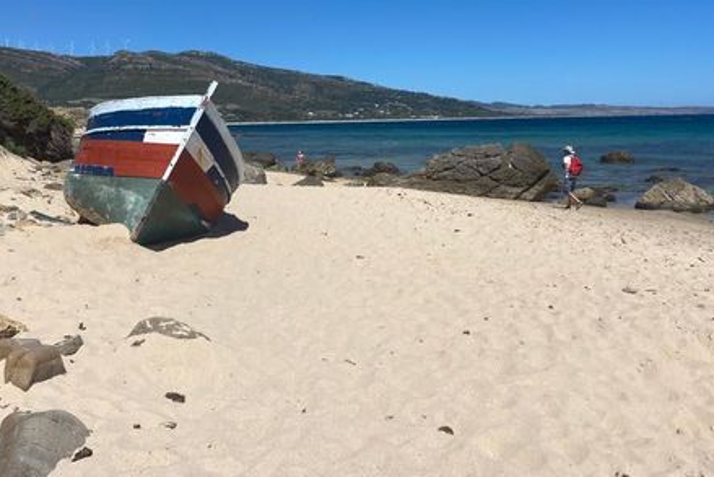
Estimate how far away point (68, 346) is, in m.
6.055
